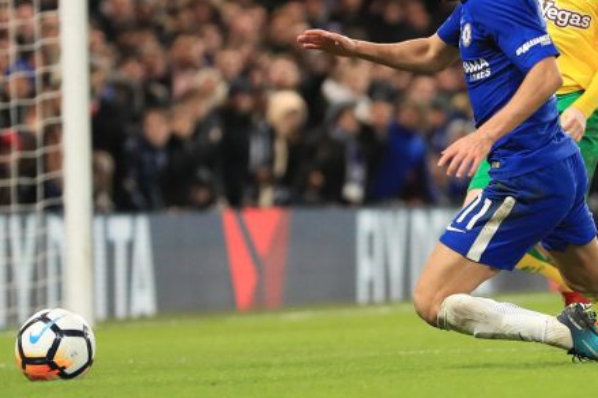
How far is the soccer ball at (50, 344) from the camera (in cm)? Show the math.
Edge pixels: (14, 344), (96, 344)
Actual span: about 33.7 cm
Apparent span = 96 - 14 = 82 px
Focal length: about 3800 px
Depth = focal length * actual span / apparent span = 3800 * 33.7 / 82 = 1561.7 cm
